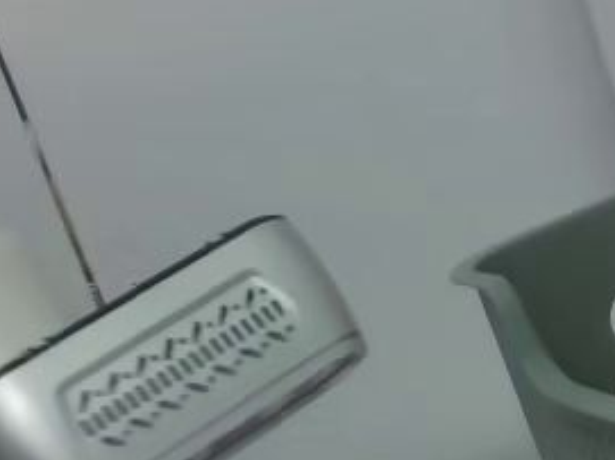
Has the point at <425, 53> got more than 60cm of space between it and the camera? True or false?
true

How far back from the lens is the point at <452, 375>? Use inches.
approx. 34.8in

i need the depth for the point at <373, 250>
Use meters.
approx. 0.867m

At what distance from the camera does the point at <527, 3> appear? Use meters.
approx. 0.870m

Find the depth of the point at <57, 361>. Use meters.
approx. 0.372m

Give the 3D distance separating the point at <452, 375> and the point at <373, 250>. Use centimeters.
approx. 9.8cm

